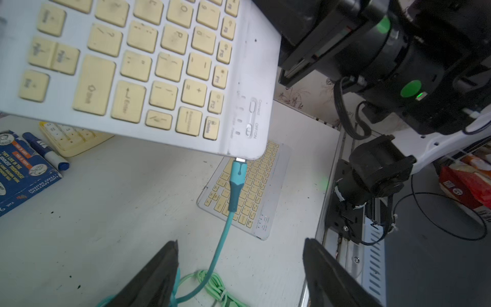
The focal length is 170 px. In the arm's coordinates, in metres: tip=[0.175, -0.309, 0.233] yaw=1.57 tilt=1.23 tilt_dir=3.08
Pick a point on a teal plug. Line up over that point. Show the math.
Teal plug: pixel (239, 165)
Spot straight below the gripper: (221, 295)
Offset right in the image ≈ -0.004 m
Offset up in the image ≈ 0.044 m
Image right, in the arm's axes = (cos(yaw), sin(yaw)) = (cos(1.57), sin(1.57)) = (0.001, 1.000)
Image up, in the arm's axes = (-sin(yaw), cos(yaw)) = (-1.000, 0.001)
Move = offset right * image right + offset up * image up = -0.004 * (0.001, 1.000) + 0.044 * (-1.000, 0.001) = (-0.044, -0.004) m
Goal = tip + move = (0.175, -0.309) + (-0.044, -0.004) = (0.131, -0.313) m
Distance to move = sqrt((-0.044)^2 + (-0.004)^2) = 0.044 m
Lined up before the move (within 0.02 m)? 0.044 >= 0.02, so no
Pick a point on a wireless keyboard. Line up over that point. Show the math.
Wireless keyboard: pixel (156, 70)
Spot straight below the gripper: (221, 295)
Offset right in the image ≈ -0.059 m
Offset up in the image ≈ 0.073 m
Image right, in the arm's axes = (cos(yaw), sin(yaw)) = (cos(1.57), sin(1.57)) = (0.001, 1.000)
Image up, in the arm's axes = (-sin(yaw), cos(yaw)) = (-1.000, 0.001)
Move = offset right * image right + offset up * image up = -0.059 * (0.001, 1.000) + 0.073 * (-1.000, 0.001) = (-0.073, -0.059) m
Goal = tip + move = (0.175, -0.309) + (-0.073, -0.059) = (0.102, -0.368) m
Distance to move = sqrt((-0.073)^2 + (-0.059)^2) = 0.094 m
Lined up before the move (within 0.02 m)? 0.094 >= 0.02, so no
